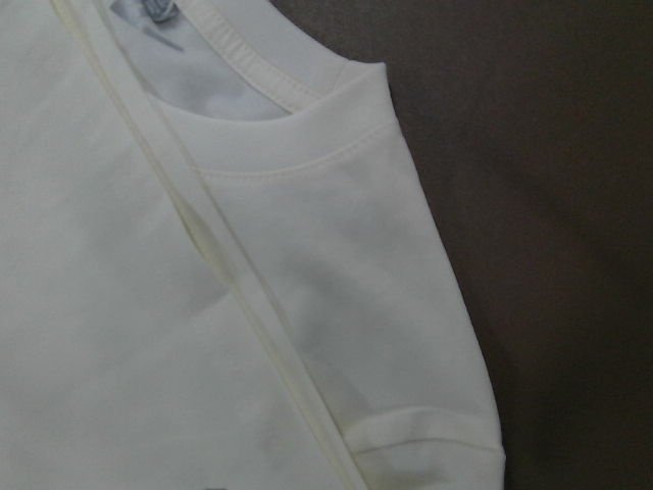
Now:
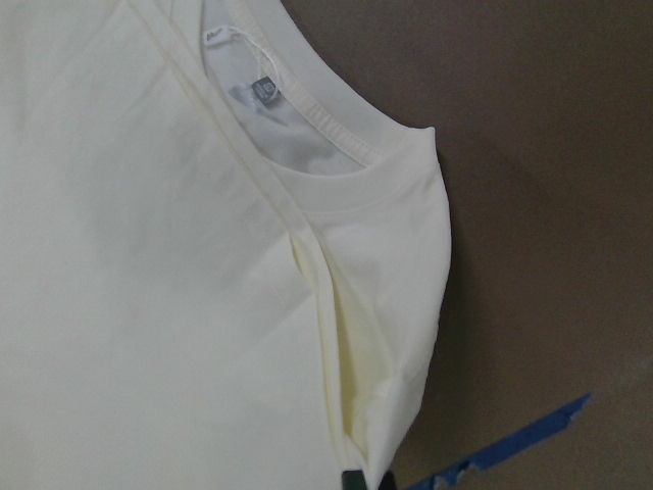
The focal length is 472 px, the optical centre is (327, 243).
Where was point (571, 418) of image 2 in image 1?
out of view
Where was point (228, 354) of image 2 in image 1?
out of view
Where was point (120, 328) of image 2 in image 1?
out of view
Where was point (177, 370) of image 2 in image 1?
out of view
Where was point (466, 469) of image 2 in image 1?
out of view
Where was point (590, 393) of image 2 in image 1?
out of view
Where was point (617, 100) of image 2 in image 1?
out of view
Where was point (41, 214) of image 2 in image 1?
out of view
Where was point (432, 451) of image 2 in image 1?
out of view
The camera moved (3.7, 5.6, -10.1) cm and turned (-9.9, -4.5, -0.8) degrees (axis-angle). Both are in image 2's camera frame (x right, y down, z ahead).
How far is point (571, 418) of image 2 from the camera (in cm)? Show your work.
Same point in image 1: out of view, so can't triangulate
Depth by eye ≈ 24.3 cm
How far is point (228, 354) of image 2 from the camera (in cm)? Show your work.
Same point in image 1: out of view, so can't triangulate
Depth by eye ≈ 30.9 cm
